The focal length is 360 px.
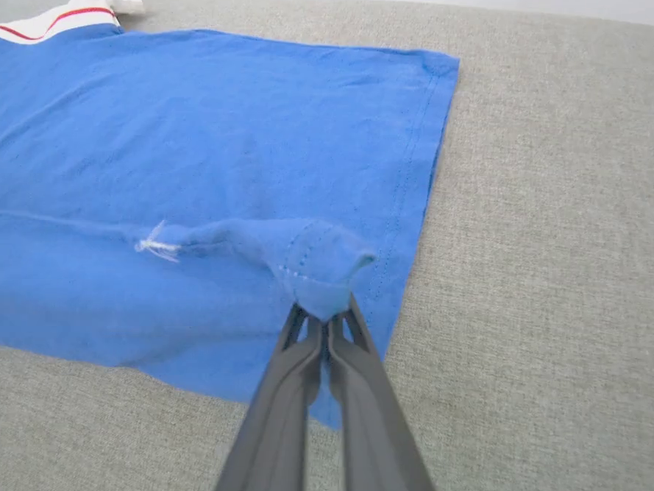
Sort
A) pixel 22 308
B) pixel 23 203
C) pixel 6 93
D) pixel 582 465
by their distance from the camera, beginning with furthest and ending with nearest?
pixel 6 93
pixel 23 203
pixel 22 308
pixel 582 465

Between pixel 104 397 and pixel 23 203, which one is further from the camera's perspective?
pixel 23 203

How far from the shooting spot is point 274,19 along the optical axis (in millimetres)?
347

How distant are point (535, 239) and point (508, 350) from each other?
0.064 metres

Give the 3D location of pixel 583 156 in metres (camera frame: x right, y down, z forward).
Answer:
(0.155, -0.054, 0.222)

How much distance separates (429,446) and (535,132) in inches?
7.85

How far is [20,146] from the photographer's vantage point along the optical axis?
257 mm

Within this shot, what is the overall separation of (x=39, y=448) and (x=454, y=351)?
0.208 metres

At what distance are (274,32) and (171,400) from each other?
30.5cm

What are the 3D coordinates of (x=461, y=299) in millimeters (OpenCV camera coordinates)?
(67, 27, 178)

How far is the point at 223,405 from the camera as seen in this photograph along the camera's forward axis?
0.540ft

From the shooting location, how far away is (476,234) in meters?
0.196

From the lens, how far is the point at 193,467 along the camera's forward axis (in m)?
0.155

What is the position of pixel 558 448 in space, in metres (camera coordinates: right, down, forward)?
(0.098, 0.085, 0.143)

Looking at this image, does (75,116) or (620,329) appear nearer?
(620,329)

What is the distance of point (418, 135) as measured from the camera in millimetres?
233

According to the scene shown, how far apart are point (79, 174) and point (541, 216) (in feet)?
0.923

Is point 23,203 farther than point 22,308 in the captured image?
Yes

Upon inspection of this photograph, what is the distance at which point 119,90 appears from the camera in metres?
0.285

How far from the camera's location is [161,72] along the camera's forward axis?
295mm

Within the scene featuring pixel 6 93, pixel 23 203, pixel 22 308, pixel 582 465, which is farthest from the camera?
pixel 6 93

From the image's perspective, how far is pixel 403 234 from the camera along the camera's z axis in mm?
197

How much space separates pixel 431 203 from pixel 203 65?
8.53 inches
